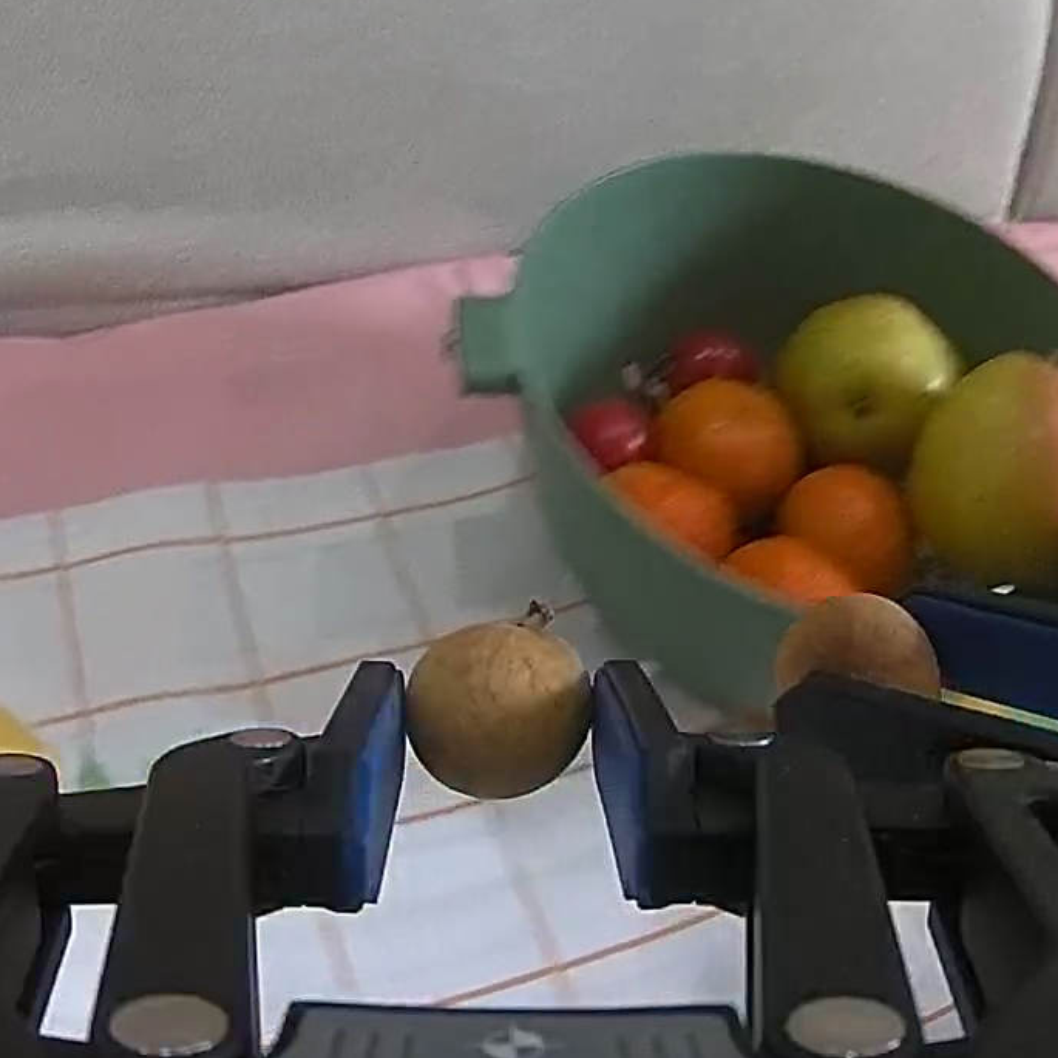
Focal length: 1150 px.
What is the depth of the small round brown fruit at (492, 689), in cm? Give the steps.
Real span: about 2.3 cm
Endpoints: (471, 624), (527, 794)
Span in the image = sqrt((527 - 471)^2 + (794 - 624)^2) = 179 px
Distance from the camera = focal length * real span / span in the image = 1150 * 2.3 / 179 = 14.8 cm
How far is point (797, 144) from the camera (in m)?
0.49
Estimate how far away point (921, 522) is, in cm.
31.1
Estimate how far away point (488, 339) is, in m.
0.28
